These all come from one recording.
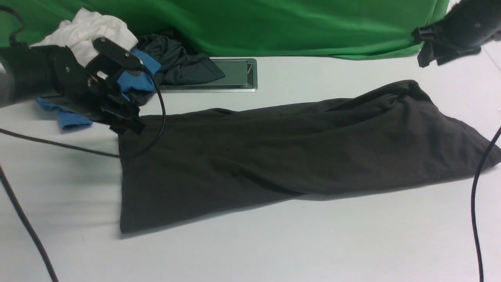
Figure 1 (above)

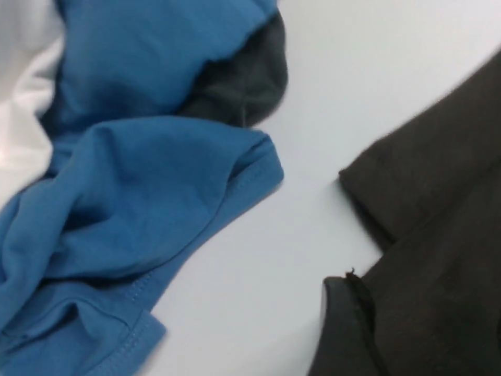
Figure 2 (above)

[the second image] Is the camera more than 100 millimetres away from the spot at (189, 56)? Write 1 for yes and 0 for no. 1
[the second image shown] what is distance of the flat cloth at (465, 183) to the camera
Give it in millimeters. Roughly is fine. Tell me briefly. The depth is 166 millimetres.
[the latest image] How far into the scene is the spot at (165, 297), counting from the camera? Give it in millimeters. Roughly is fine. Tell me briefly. It's 191 millimetres away.
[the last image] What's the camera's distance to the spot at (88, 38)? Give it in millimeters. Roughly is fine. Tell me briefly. Maybe 164 millimetres.
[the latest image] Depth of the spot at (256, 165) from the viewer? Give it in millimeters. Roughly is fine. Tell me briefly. 180 millimetres.
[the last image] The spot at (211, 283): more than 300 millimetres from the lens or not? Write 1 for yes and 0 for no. 0
